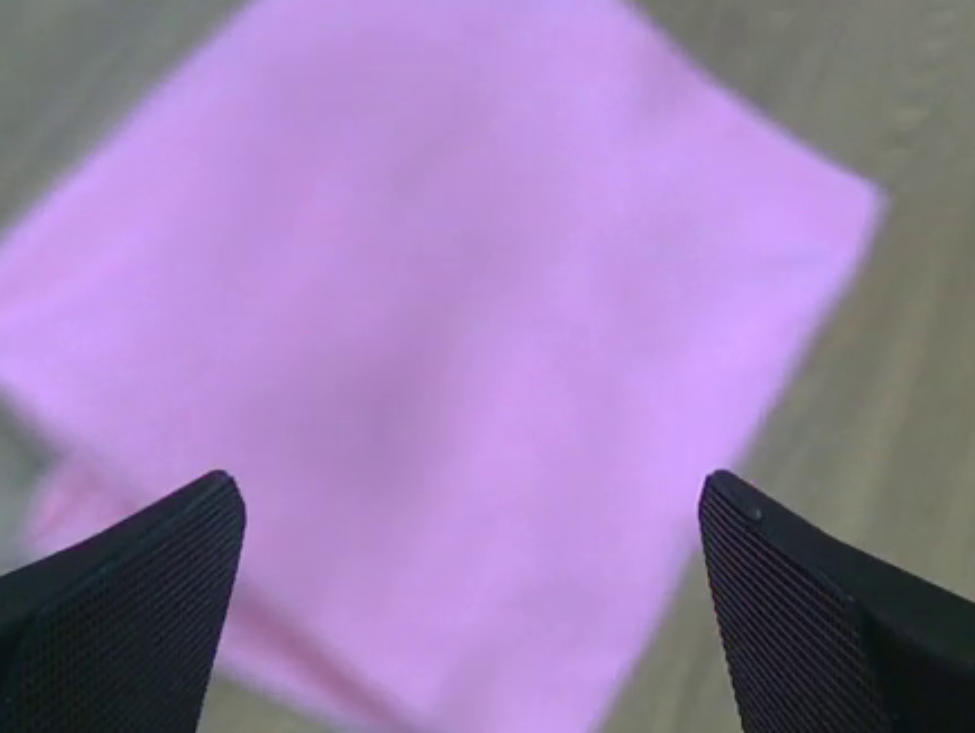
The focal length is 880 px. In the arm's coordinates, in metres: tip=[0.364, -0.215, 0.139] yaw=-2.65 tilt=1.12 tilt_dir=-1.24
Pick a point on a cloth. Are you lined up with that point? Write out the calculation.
Cloth: at (439, 259)
Spot straight below the gripper: (358, 517)
Error right in the image ~ 0.024 m
Error up in the image ~ 0.083 m
Image right, in the arm's axes = (cos(yaw), sin(yaw)) = (cos(-2.65), sin(-2.65)) = (-0.882, -0.472)
Image up, in the arm's axes = (-sin(yaw), cos(yaw)) = (0.472, -0.882)
Move = error right * image right + error up * image up = 0.024 * (-0.882, -0.472) + 0.083 * (0.472, -0.882) = (0.018, -0.085) m
Goal = tip + move = (0.364, -0.215) + (0.018, -0.085) = (0.382, -0.300) m
Distance to move = sqrt(0.018**2 + (-0.085)**2) = 0.087 m
Lined up (within 0.02 m)? 0.087 >= 0.02, so no
